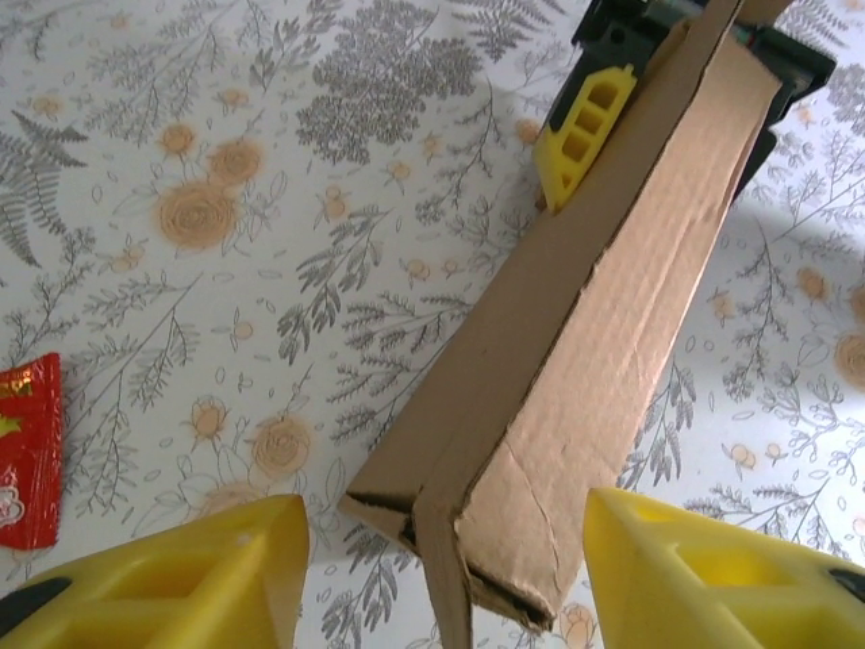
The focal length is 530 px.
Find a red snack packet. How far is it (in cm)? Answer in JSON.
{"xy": [31, 418], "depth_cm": 23.5}
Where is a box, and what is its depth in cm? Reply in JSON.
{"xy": [523, 418], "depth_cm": 12.0}
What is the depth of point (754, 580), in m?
0.068
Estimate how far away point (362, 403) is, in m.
0.267
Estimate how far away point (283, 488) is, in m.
0.248
